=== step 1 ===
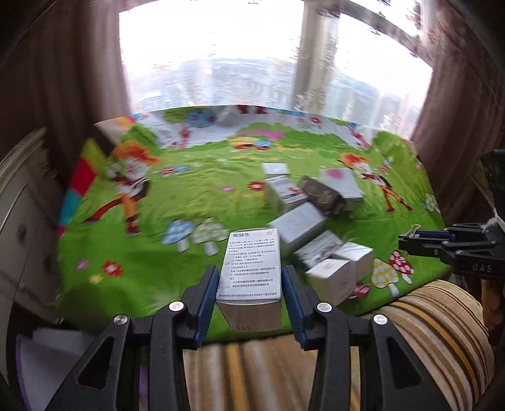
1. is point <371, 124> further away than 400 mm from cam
yes
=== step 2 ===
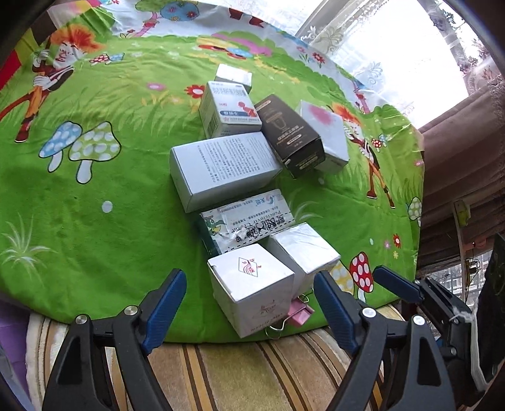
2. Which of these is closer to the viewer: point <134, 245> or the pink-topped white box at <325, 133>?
point <134, 245>
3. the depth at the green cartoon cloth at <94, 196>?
approximately 120 mm
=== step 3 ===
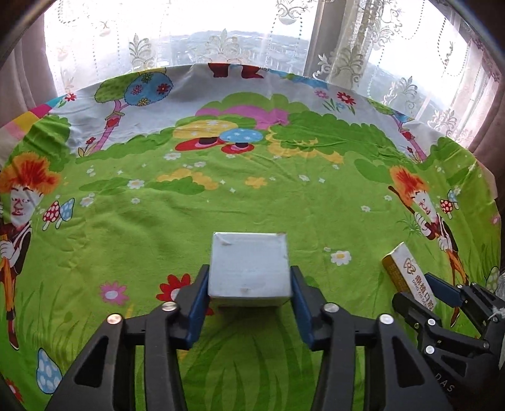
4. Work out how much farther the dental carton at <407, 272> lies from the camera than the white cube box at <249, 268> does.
approximately 26 mm
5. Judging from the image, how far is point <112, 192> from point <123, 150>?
approximately 81 mm
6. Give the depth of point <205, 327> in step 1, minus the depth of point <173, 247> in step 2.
-62 mm
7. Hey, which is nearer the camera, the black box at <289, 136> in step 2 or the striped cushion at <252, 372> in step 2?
the striped cushion
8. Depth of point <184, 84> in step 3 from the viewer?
approximately 281 mm
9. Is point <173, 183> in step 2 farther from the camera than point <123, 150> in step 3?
no
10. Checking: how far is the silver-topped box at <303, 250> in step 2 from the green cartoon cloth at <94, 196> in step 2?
approximately 169 mm
